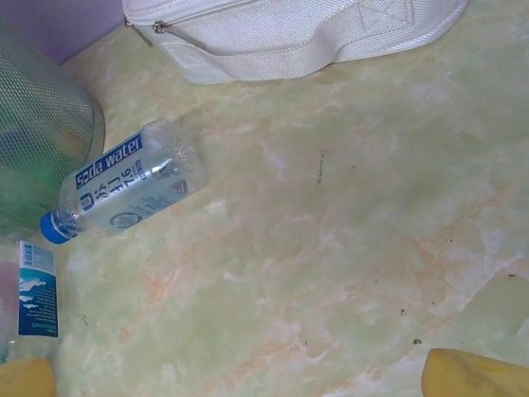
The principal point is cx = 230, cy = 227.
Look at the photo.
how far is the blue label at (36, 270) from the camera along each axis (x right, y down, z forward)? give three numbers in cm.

(-18.2, 4.0, 34.6)

